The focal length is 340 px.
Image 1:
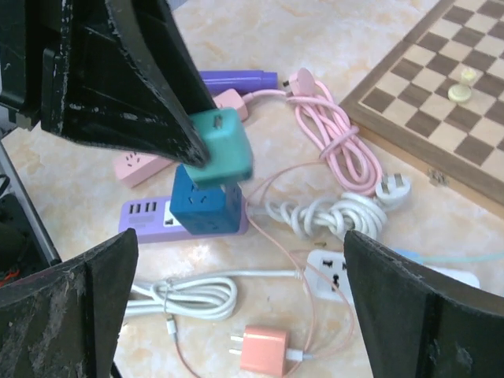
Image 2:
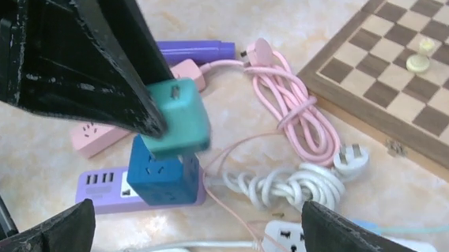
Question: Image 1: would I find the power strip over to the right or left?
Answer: Left.

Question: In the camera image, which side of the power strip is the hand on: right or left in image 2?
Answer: Right.

